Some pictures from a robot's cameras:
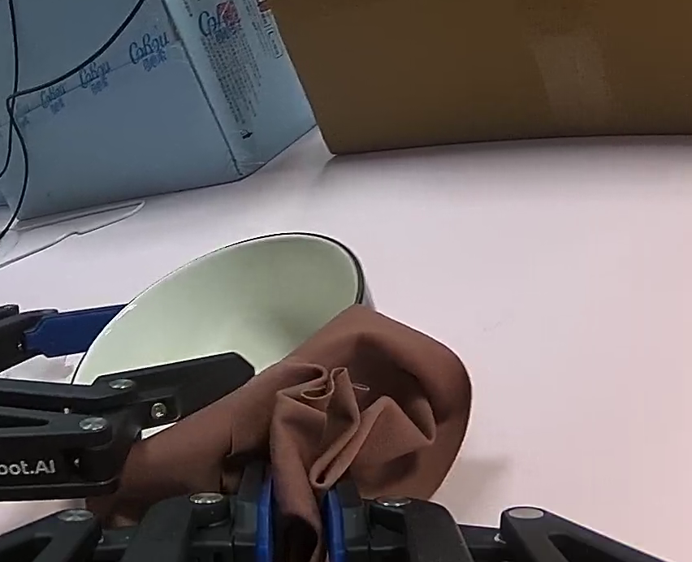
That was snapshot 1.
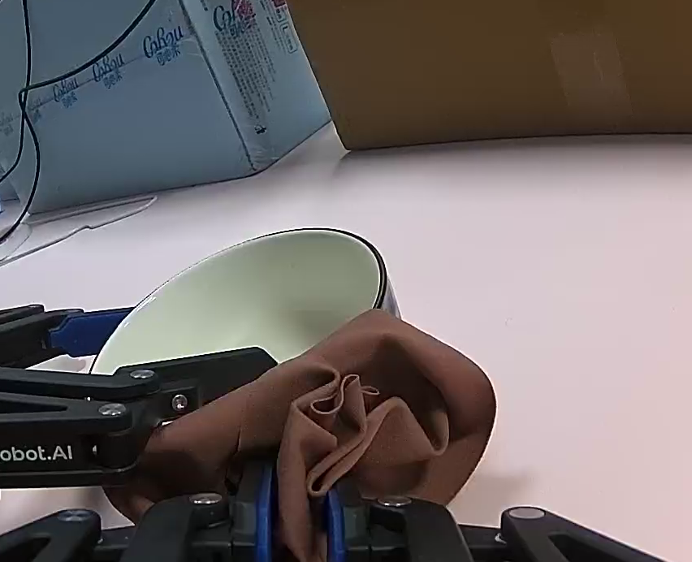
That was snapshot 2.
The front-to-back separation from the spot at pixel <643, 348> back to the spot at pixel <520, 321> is 3.7 cm.
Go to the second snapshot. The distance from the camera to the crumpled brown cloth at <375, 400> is 12.8 cm.
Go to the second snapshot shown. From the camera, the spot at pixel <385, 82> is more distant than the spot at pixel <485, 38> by 6.2 cm.
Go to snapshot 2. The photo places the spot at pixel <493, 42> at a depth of 37.2 cm.
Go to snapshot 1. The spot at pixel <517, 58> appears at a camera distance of 36.6 cm.
